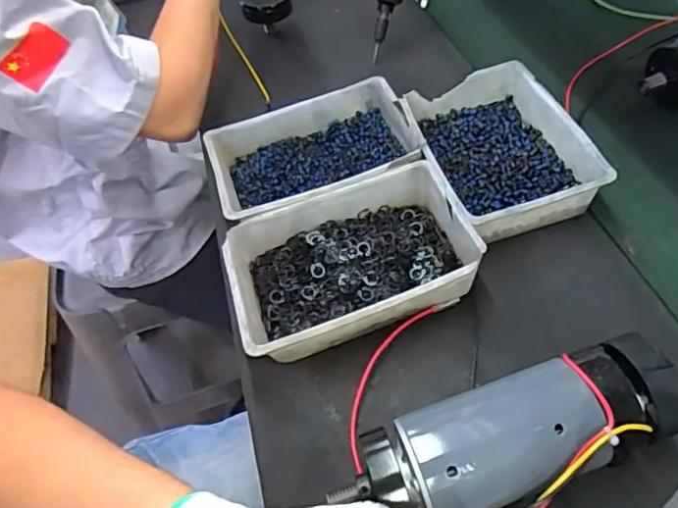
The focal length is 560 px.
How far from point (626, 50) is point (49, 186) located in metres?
0.731

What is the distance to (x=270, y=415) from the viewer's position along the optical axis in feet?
1.440

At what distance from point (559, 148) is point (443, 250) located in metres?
0.166

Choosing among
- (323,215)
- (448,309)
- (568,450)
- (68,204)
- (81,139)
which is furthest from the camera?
(68,204)

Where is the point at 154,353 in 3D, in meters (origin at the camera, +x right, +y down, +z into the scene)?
(-0.477, 0.258, 1.477)

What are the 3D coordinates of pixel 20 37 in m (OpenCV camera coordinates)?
(-0.289, -0.196, 0.524)

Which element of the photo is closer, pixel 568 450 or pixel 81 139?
pixel 568 450

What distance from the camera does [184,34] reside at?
2.008 feet

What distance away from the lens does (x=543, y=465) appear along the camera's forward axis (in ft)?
1.106

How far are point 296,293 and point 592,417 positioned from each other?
10.18 inches

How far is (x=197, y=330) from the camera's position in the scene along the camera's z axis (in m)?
1.500

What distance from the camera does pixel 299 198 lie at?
0.517 meters

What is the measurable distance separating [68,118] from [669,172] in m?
0.611

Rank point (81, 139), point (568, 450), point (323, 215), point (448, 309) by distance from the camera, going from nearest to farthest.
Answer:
1. point (568, 450)
2. point (448, 309)
3. point (323, 215)
4. point (81, 139)

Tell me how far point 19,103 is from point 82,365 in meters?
0.525

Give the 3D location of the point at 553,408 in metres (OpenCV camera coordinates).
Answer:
(0.136, 0.098, 0.346)

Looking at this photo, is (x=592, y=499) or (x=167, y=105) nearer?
(x=592, y=499)

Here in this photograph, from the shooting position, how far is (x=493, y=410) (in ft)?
1.160

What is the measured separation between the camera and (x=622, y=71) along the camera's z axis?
64.8 centimetres

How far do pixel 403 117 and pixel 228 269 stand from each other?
254mm

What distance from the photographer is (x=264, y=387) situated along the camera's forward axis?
1.496 feet

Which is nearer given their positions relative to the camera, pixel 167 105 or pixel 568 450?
pixel 568 450

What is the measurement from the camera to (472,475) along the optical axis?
0.340 metres
